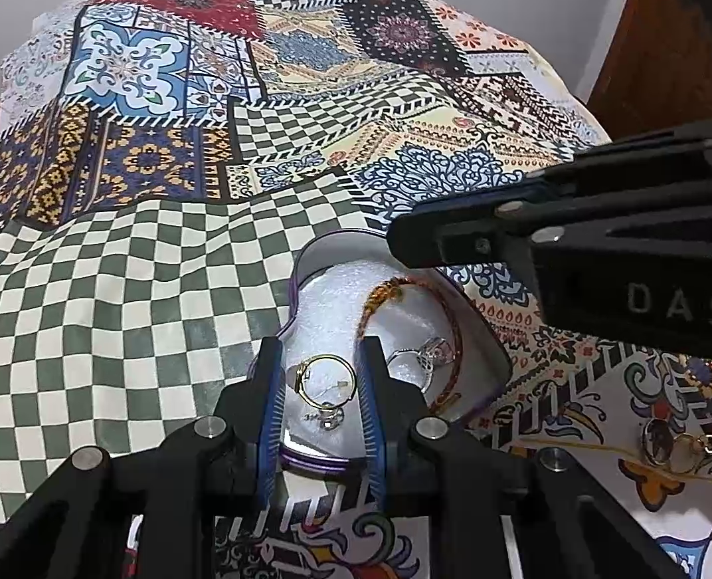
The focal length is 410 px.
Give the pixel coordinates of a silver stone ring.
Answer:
(427, 353)

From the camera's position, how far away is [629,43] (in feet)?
4.495

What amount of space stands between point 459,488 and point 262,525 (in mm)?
104

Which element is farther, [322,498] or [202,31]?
[202,31]

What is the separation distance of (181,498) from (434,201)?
0.114 metres

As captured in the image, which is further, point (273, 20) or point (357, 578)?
point (273, 20)

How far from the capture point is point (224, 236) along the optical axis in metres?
0.212

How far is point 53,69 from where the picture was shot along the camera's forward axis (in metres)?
0.272

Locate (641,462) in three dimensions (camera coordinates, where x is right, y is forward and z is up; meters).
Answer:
(0.116, 0.124, -0.072)

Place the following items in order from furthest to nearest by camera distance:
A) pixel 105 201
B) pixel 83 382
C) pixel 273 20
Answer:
pixel 273 20 > pixel 105 201 > pixel 83 382

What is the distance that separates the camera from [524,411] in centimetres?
16.2

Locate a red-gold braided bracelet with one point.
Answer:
(392,295)

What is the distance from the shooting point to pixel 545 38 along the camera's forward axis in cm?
147.5

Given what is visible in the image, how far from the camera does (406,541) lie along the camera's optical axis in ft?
0.444

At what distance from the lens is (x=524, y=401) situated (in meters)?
0.165

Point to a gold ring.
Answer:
(326, 381)

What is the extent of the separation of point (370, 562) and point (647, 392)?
13.4 centimetres

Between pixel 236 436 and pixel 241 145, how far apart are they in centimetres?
28.8

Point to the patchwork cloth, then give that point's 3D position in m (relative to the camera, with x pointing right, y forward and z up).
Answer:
(163,298), at (-0.089, 0.176, -0.006)

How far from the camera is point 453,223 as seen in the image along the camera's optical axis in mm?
116

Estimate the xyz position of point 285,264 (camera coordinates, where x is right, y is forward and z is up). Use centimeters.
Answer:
(-3.4, 19.9, 1.2)
